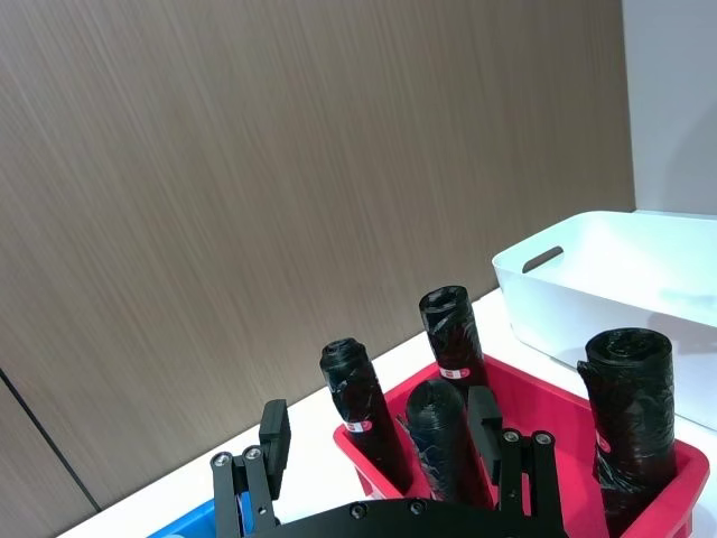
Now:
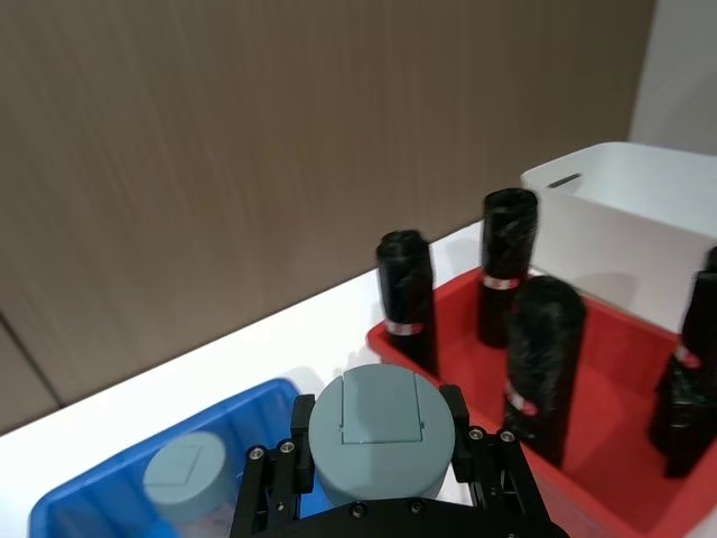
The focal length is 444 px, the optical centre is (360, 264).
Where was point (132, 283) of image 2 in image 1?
[150, 395]
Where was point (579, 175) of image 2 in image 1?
[561, 248]
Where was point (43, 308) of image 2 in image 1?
[78, 424]
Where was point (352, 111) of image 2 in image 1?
[328, 225]
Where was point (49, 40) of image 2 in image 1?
[75, 220]
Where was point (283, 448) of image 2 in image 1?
on the gripper
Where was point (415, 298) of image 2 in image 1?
[352, 400]
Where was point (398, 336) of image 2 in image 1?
[354, 433]
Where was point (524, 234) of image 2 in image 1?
[457, 329]
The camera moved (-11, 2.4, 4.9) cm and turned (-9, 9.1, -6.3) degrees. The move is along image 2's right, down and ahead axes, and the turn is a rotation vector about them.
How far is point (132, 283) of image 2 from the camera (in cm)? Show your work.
In image 1: (150, 395)
Lens distortion: small
Without the rotation = (150, 395) rotated by (9, -9.1, 6.3) degrees = (54, 302)
Shift in x = 54 - 132 = -78 px
Pixels from centre = 54 - 360 = -306 px
Depth = (focal length · move right - pixels from centre · move ahead) / shift = (444 · (-11) - (-306) · 4.9) / (-78) = (-4884 - (-1499.4)) / (-78) = -3384.6 / (-78) = 43.4 cm
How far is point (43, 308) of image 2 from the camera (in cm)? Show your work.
In image 1: (78, 424)
Lens distortion: small
Without the rotation = (78, 424) rotated by (9, -9.1, 6.3) degrees = (-32, 326)
Shift in x = -32 - 43 = -75 px
Pixels from centre = -32 - 360 = -392 px
Depth = (focal length · move right - pixels from centre · move ahead) / shift = (444 · (-11) - (-392) · 4.9) / (-75) = (-4884 - (-1920.8)) / (-75) = -2963.2 / (-75) = 39.5 cm
